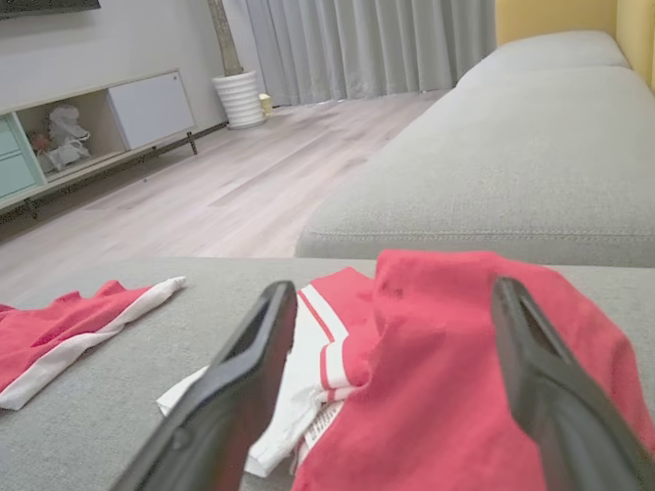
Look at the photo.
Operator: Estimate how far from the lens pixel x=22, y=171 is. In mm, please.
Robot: 2177 mm
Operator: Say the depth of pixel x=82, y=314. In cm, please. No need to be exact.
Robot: 43 cm
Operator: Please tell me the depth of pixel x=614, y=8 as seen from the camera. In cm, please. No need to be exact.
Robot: 220 cm
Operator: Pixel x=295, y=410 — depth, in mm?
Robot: 250 mm
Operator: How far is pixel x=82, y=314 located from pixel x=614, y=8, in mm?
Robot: 2673 mm
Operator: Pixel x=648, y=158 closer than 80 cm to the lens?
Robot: yes
